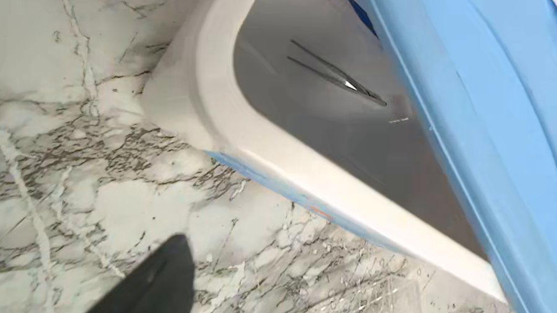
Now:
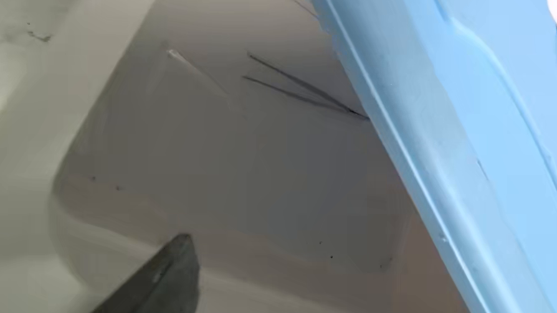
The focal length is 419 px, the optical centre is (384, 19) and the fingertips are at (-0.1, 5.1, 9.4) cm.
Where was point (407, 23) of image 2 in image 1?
out of view
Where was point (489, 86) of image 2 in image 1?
[479, 30]
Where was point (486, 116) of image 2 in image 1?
[477, 49]
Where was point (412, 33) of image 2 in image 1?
out of view
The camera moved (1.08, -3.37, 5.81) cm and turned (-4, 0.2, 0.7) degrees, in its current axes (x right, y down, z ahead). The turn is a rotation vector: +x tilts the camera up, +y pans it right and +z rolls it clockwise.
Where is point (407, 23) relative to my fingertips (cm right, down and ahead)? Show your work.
Same point in image 1: out of view, so can't triangulate
Depth by eye ≈ 13.3 cm
Right of the camera = (x - centre x) · depth / focal length = (407 - 384) · 13.3 / 419 = 0.7 cm
Down from the camera = (y - centre y) · depth / focal length = (23 - 19) · 13.3 / 419 = 0.1 cm
Offset = (right, down, depth) - fingertips = (0.7, 0.1, 13.3) - (-0.1, 5.1, 9.4) = (0.8, -5.0, 3.9) cm
Between the fingers? no
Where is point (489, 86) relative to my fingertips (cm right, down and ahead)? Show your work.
Same point in image 1: (479, 30)
Lens distortion: small
Without the rotation = (479, 30) rotated by (4, -0.2, -0.7) degrees = (477, 0)
Disparity in y = 0 - 86 = -86 px
Pixels from centre = 0 - 19 = -19 px
Depth = (focal length · move down - pixels from centre · move ahead) / disparity = (419 · (-3.37) - (-19) · 5.81) / (-86) = (-1412.03 - (-110.39)) / (-86) = -1301.64 / (-86) = 15.1 cm
Right of the camera ≈ 3.8 cm
Down from the camera ≈ 2.2 cm
Offset = (right, down, depth) - fingertips = (3.8, 2.2, 15.1) - (-0.1, 5.1, 9.4) = (3.9, -2.9, 5.7) cm
Between the fingers? no
